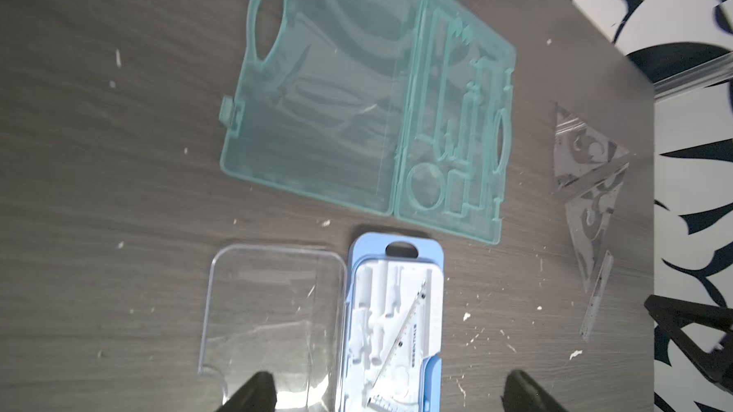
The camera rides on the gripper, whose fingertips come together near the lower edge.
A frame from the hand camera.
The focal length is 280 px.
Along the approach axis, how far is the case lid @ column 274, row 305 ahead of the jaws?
about 4.5 inches
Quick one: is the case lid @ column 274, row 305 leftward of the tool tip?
yes
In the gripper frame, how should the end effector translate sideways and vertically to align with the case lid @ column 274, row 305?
left 3.4 inches, down 2.5 inches
